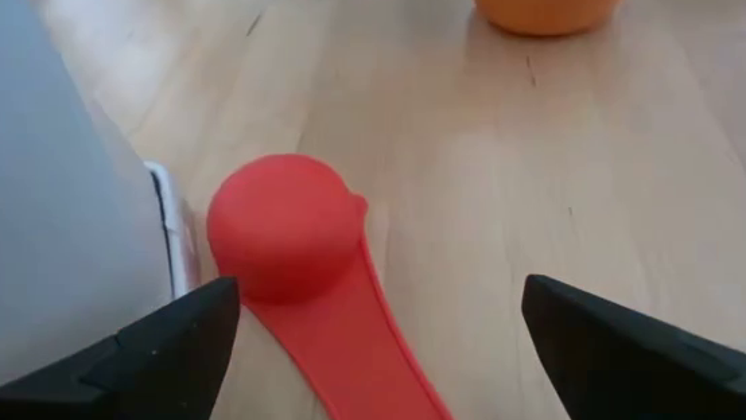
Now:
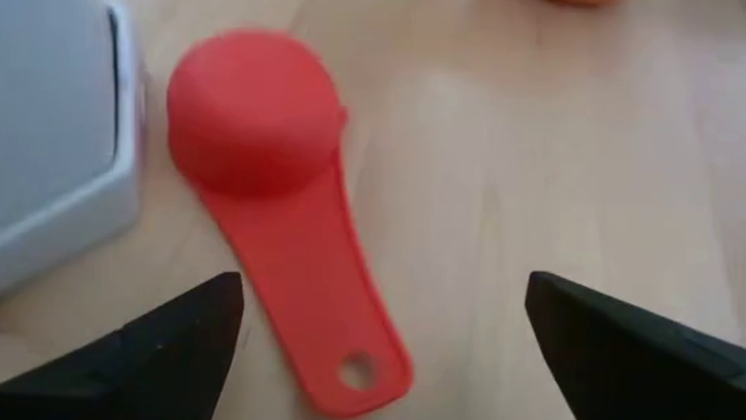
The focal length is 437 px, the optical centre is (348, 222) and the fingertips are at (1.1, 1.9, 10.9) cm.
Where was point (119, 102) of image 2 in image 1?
[170, 248]
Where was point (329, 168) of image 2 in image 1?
[357, 257]
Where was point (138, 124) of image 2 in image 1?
[188, 260]
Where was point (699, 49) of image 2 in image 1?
[705, 40]
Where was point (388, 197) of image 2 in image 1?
[416, 273]
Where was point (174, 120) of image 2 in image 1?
[214, 254]
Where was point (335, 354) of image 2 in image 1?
out of view
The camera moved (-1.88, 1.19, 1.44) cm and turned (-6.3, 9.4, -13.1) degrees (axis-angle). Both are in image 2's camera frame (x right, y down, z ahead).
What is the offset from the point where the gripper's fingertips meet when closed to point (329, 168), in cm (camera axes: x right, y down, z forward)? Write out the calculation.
In image 1: (357, 257)
Lens distortion: small
With the camera's turn undone = (357, 257) rotated by (6.3, -9.4, 13.1) degrees = (283, 202)
Parallax in x = 283 - 329 = -46 px
Pixels from centre = 283 - 348 = -65 px
Depth = (focal length * move right - pixels from centre * move ahead) / parallax = (437 * (-1.88) - (-65) * 1.44) / (-46) = (-821.56 - (-93.6)) / (-46) = -727.96 / (-46) = 15.8 cm
Right of the camera = (x - centre x) * depth / focal length = (329 - 348) * 15.8 / 437 = -0.7 cm
Down from the camera = (y - centre y) * depth / focal length = (168 - 222) * 15.8 / 437 = -2.0 cm
From the fingertips = (right, down, depth) - fingertips = (-0.7, -2.0, 15.8) - (1.1, 1.9, 10.9) = (-1.8, -3.9, 4.9) cm
Between the fingers? no
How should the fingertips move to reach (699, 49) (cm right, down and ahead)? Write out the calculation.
In image 1: (705, 40)
Lens distortion: small
With the camera's turn undone = (705, 40) rotated by (6.3, -9.4, 13.1) degrees = (643, 80)
Parallax in x = 643 - 699 = -56 px
Pixels from centre = 643 - 348 = 295 px
Depth = (focal length * move right - pixels from centre * move ahead) / parallax = (437 * (-1.88) - 295 * 1.44) / (-56) = (-821.56 - 424.8) / (-56) = -1246.36 / (-56) = 22.3 cm
Right of the camera ≈ 18.2 cm
Down from the camera ≈ -9.0 cm
From the fingertips = (right, down, depth) - fingertips = (18.2, -9.0, 22.3) - (1.1, 1.9, 10.9) = (17.1, -10.9, 11.4) cm
Between the fingers? no
